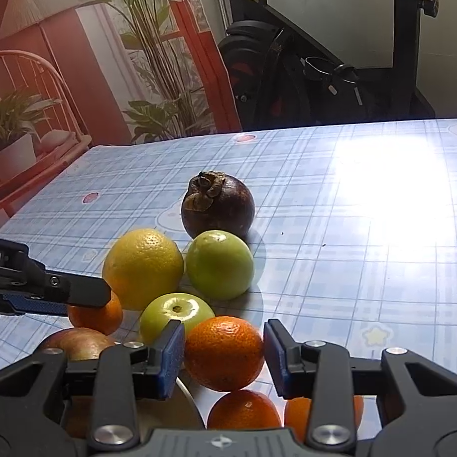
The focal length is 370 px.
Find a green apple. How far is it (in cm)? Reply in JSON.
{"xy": [219, 264], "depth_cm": 24.1}
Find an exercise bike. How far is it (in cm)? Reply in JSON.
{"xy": [288, 81], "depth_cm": 110.0}
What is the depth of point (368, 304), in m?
0.21
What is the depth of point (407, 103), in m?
0.84
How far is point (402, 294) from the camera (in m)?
0.21
